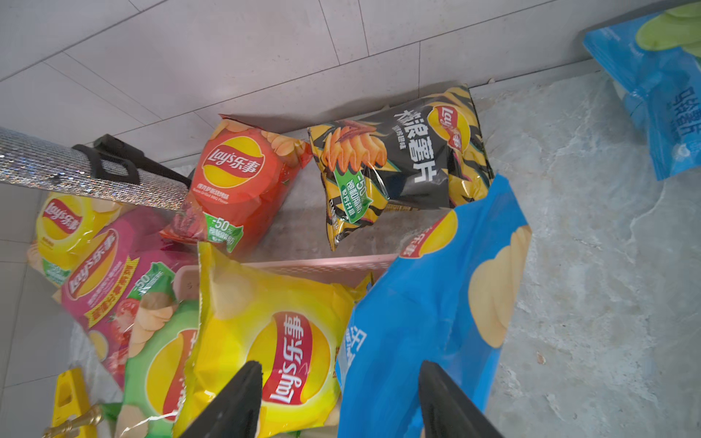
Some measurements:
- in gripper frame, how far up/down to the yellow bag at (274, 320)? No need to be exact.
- down 0.07 m
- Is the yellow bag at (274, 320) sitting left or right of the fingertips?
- left
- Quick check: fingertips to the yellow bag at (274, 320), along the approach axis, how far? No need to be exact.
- 0.09 m
